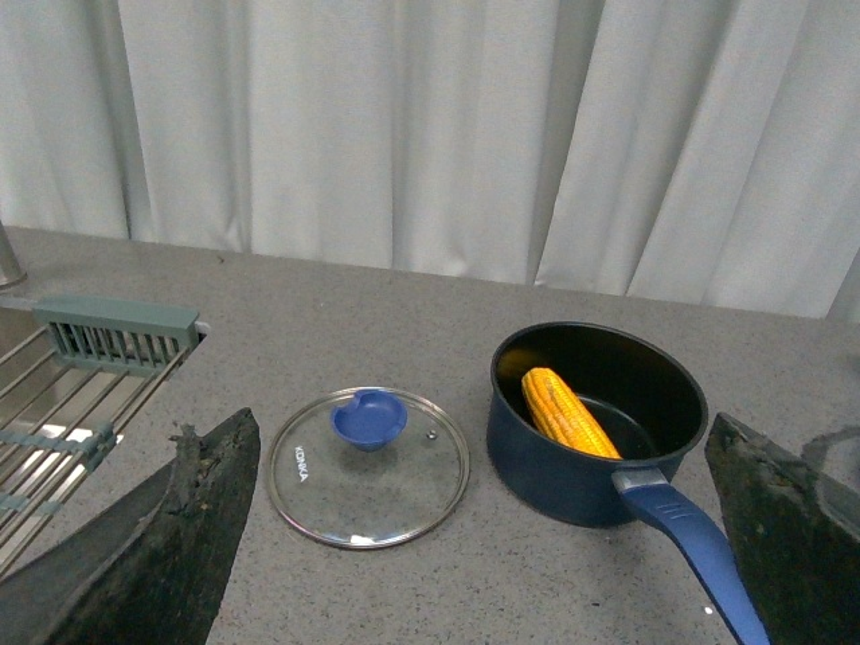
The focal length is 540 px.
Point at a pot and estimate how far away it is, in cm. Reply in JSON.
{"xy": [637, 390], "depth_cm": 49.1}
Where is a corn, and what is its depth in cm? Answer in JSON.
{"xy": [559, 415], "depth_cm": 43.2}
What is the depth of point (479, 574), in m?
0.377
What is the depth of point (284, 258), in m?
0.756
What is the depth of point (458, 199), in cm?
68.3
